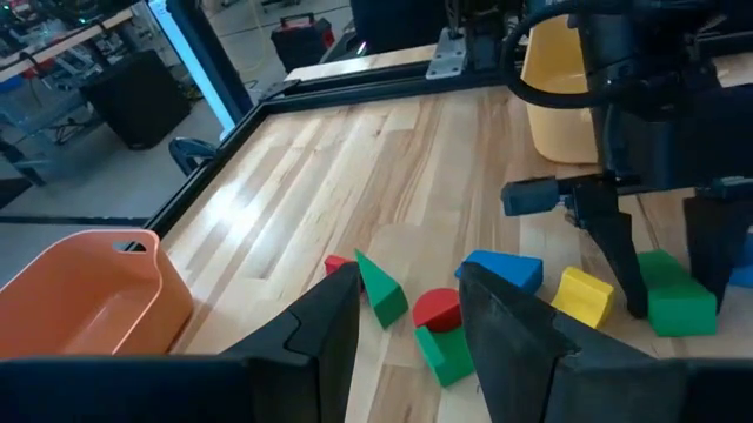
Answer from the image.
Which answer, right or left, is the mistaken side of the gripper where the blue block near (519, 269) sits in the camera view?
[A] left
[B] right

[A] left

Split the photo with one vertical cut so the green block near (680, 301) and the blue block near (519, 269) land in different parts: is the green block near (680, 301) in the left or right part?
[A] left
[B] right

[B] right

